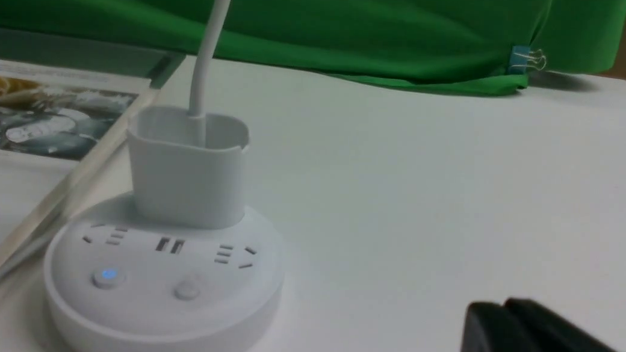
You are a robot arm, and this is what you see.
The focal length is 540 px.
Question: What's the 3D distance the spot at (557, 15) to the spot at (110, 206)?
A. 50.4 centimetres
B. 104.3 centimetres
Answer: A.

Question: Tell me the distance from the camera to the spot at (110, 206).
A. 73.3 centimetres
B. 33.6 centimetres
Answer: B.

Question: Compute the depth of the spot at (378, 23) in camera coordinates.
A. 42.8 centimetres
B. 30.3 centimetres
C. 60.5 centimetres
Answer: C.

Question: What's the distance from my viewpoint to the spot at (2, 182)?
A. 33.2 centimetres
B. 9.4 centimetres
C. 17.7 centimetres
Answer: A.

Question: Work out how far the spot at (533, 138) is from the camera's viewpoint.
A. 213.1 centimetres
B. 107.9 centimetres
C. 27.7 centimetres
D. 54.7 centimetres
Answer: D.

